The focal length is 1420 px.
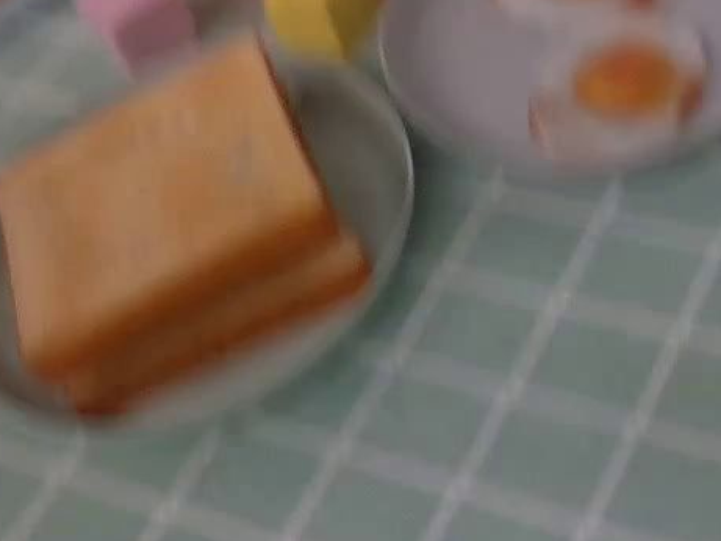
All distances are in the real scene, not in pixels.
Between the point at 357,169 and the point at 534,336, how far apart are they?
0.382 feet

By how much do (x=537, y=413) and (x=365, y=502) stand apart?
0.066 metres

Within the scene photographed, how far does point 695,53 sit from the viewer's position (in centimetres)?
55.4

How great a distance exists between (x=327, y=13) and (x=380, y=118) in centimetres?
6.1

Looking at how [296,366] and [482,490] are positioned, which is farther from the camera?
[296,366]

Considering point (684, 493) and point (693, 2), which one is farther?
point (693, 2)

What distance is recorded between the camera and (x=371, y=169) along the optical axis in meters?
0.572

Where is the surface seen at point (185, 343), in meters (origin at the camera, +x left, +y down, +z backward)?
(0.063, 0.027, -0.525)

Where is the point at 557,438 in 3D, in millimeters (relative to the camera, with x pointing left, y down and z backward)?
(-65, 56, -469)

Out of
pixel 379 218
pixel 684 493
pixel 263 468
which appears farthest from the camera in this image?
pixel 379 218

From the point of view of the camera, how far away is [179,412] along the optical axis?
20.57 inches

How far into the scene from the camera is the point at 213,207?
522 millimetres

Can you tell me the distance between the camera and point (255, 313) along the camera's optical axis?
0.526 meters

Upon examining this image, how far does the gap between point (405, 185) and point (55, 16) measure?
0.243 metres

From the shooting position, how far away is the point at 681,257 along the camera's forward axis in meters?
0.504

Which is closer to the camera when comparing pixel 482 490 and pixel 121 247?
pixel 482 490

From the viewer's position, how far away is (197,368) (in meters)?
0.534

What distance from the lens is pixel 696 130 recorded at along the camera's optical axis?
526 mm

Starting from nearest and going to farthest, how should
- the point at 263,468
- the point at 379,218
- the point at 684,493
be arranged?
the point at 684,493 < the point at 263,468 < the point at 379,218

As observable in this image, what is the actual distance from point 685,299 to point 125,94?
0.279 metres

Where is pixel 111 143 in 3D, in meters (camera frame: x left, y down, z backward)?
(0.093, -0.048, -0.565)

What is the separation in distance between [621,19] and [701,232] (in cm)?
11.5

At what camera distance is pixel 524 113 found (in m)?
0.567
